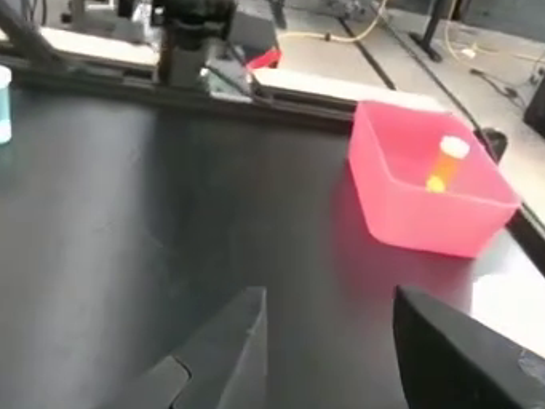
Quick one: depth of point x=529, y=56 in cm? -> 456 centimetres
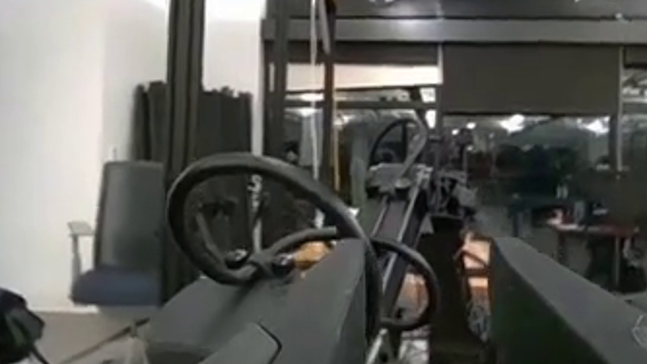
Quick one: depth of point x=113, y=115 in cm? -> 423 centimetres
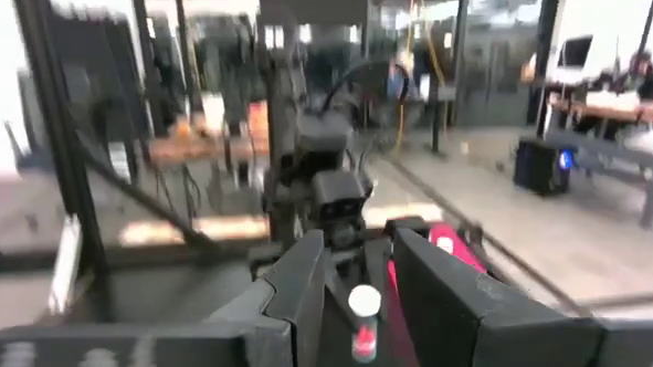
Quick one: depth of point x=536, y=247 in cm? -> 237 centimetres
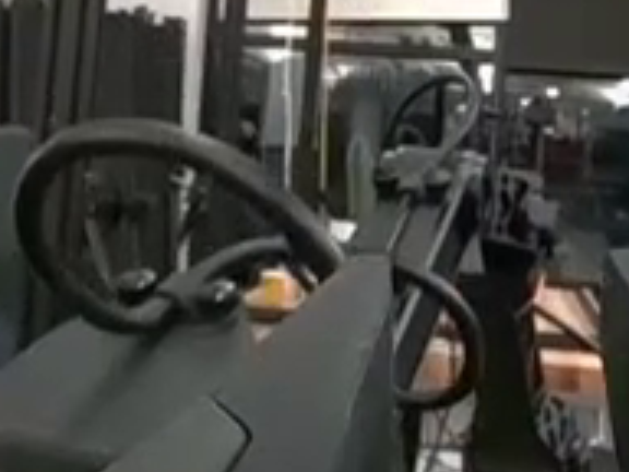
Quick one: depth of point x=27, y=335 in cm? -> 83 centimetres
